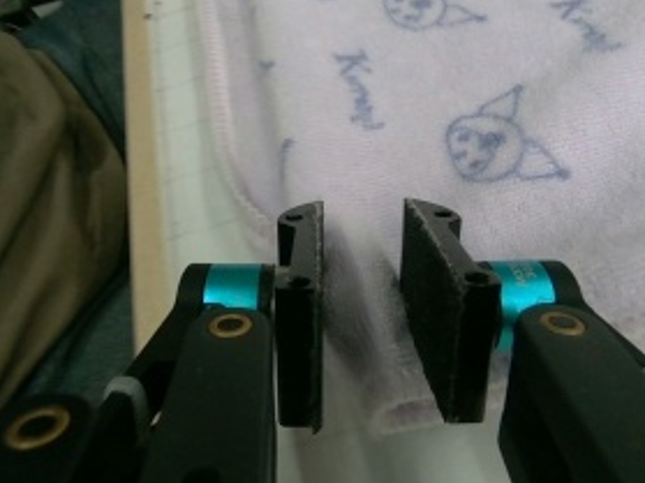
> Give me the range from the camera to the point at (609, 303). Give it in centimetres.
11.6 cm
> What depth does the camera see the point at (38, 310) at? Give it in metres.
0.220 m
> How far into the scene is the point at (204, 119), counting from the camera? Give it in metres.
0.174 m
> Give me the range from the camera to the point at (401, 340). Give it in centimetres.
11.8 cm
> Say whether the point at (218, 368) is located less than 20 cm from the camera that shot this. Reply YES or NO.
YES
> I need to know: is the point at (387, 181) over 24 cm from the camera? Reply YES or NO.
NO
